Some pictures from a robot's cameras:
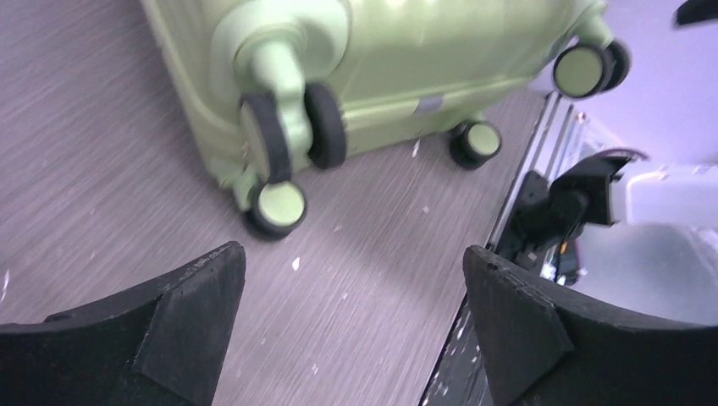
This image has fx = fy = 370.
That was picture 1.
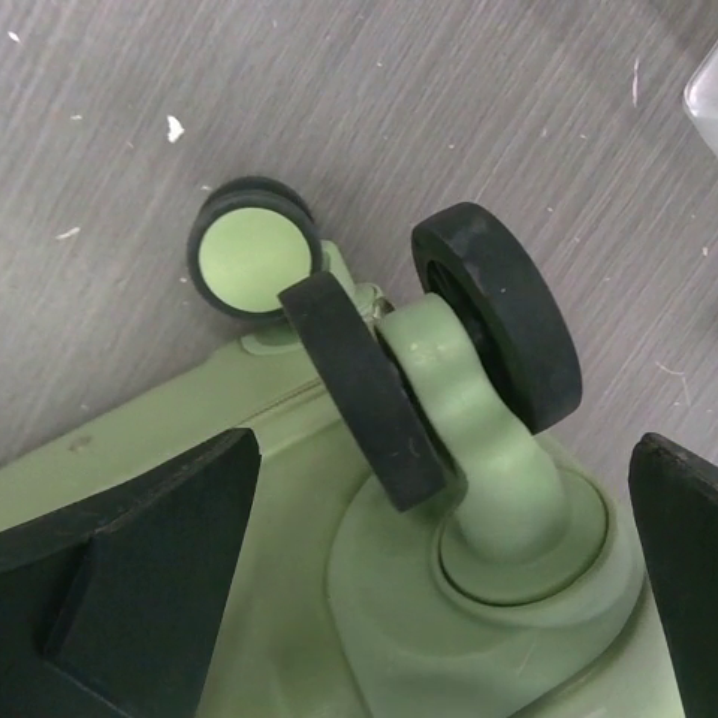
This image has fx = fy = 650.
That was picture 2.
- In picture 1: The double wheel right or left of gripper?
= right
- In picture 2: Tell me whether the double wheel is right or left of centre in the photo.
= right
